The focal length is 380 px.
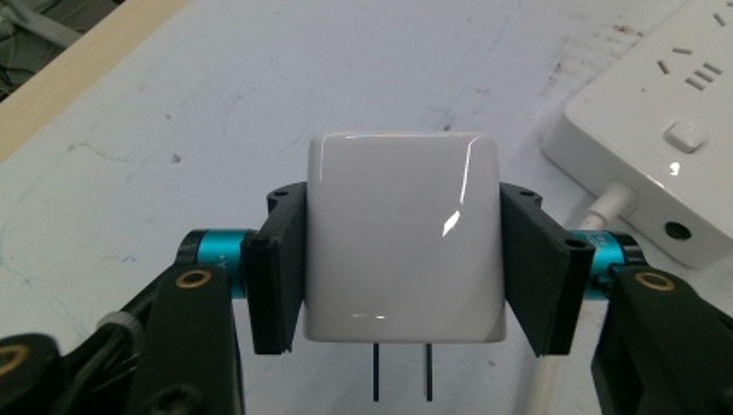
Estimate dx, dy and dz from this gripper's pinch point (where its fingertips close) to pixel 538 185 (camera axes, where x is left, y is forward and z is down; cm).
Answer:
(-7.4, 6.9, -1.8)

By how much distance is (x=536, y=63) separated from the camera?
213 mm

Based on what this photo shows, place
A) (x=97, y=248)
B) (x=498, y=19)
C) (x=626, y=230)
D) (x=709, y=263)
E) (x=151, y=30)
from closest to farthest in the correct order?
(x=709, y=263) → (x=626, y=230) → (x=97, y=248) → (x=498, y=19) → (x=151, y=30)

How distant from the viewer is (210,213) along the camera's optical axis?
0.639 ft

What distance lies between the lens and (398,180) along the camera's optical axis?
0.081 metres

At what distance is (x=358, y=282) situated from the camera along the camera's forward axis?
0.252 ft

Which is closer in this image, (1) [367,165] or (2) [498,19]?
(1) [367,165]

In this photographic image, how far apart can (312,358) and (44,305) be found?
0.138m

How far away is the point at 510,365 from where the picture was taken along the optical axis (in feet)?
0.498

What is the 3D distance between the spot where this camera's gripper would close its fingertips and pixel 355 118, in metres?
0.113

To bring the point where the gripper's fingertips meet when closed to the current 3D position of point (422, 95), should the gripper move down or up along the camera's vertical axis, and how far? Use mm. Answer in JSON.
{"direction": "up", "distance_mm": 70}

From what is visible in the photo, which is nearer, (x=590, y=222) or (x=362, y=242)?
(x=362, y=242)

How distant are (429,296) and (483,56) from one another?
187 mm

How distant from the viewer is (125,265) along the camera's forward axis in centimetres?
18.7

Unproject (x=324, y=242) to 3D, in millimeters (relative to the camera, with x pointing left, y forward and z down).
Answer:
(9, 79, 7)

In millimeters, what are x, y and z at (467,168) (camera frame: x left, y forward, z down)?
(-22, 81, -8)

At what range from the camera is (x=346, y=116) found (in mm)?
211

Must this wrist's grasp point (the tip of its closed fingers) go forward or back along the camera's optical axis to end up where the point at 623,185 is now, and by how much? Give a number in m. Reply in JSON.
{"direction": "forward", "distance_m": 0.043}

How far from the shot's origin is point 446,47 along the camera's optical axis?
225mm

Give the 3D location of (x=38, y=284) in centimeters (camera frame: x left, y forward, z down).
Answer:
(16.6, 18.8, 3.9)

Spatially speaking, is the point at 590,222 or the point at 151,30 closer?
the point at 590,222

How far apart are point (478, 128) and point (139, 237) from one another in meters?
0.186

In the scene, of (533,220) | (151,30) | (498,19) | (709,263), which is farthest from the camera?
(151,30)

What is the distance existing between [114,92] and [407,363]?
9.43 inches

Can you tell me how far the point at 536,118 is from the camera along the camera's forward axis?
0.198m

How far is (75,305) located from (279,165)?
120 millimetres

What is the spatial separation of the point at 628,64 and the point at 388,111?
115 millimetres
